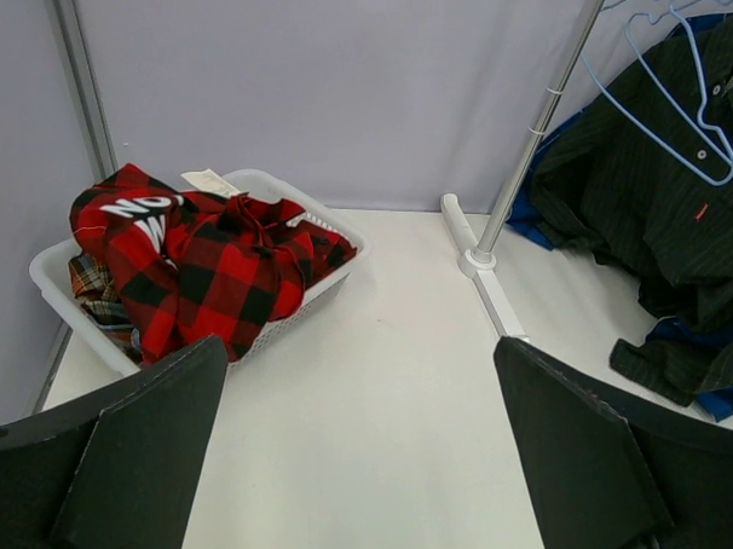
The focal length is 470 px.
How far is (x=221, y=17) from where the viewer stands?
654mm

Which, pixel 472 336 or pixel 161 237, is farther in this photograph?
pixel 472 336

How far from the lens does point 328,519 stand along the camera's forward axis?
473 millimetres

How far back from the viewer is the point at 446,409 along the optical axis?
1.929 ft

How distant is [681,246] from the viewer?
25.48 inches

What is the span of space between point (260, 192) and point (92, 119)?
0.884ft

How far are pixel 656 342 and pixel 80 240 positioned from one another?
757 mm

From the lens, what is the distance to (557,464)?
103 mm

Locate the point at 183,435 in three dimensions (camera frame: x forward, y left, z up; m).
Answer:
(0.113, 0.044, -0.039)

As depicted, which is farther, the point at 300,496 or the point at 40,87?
the point at 40,87

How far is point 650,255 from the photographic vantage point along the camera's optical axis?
770mm

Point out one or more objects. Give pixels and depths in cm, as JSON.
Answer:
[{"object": "brown plaid shirt", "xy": [94, 285], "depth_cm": 52.1}]

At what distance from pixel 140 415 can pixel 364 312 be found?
0.600 m

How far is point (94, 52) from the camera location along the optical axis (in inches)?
26.08

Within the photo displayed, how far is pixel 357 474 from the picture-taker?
0.511 metres

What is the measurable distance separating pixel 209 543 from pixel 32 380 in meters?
0.310

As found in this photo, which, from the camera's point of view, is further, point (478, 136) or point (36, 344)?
point (478, 136)

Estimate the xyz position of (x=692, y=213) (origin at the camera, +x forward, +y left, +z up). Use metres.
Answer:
(0.643, -0.450, 0.084)
